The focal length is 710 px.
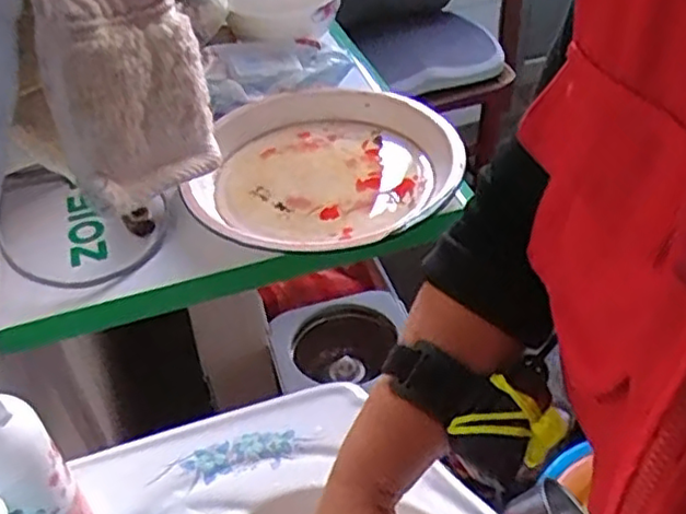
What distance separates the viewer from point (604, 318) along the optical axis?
1.030 ft

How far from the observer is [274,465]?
1.874 ft

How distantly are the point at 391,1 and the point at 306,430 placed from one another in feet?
4.219

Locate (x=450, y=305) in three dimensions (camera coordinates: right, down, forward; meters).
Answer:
(0.067, 0.030, 0.442)

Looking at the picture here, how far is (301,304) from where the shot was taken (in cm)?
127.1

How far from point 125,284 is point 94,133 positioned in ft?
1.801

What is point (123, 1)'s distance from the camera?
0.197 metres

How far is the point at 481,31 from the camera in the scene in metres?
1.807

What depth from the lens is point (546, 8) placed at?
2095 millimetres

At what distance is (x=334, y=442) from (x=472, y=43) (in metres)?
1.429

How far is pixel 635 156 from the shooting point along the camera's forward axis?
0.286 meters

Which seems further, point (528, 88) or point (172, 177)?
point (528, 88)

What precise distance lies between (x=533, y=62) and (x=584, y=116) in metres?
1.970

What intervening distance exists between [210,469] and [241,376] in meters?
0.690

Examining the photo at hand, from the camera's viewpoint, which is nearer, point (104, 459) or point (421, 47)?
point (104, 459)

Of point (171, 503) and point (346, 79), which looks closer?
point (171, 503)

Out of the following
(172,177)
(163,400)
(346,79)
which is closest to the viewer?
(172,177)

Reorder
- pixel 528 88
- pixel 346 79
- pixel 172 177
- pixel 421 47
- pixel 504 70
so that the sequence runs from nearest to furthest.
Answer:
pixel 172 177
pixel 346 79
pixel 504 70
pixel 421 47
pixel 528 88

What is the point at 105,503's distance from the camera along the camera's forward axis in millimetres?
545

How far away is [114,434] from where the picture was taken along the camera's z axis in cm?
111.2

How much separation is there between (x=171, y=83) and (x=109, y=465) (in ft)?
1.450

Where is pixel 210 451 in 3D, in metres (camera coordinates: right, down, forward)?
(-0.108, 0.158, 0.578)

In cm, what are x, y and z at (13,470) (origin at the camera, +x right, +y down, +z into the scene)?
(-19.8, 12.9, 42.9)
